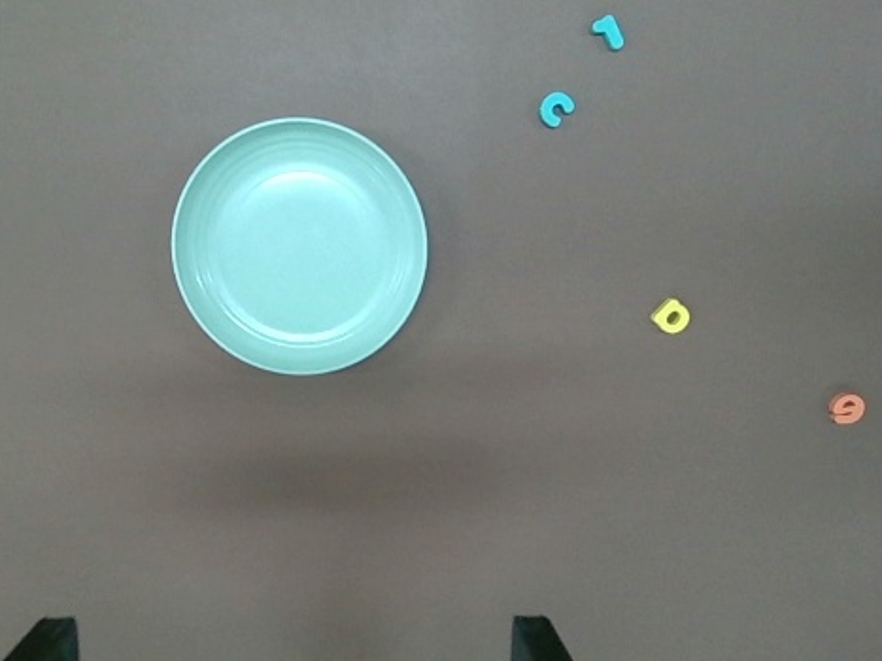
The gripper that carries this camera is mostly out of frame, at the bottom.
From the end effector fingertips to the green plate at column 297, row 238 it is 44.5 centimeters.
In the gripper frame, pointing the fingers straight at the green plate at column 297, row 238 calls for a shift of 2.7 centimeters left and 11.8 centimeters up.
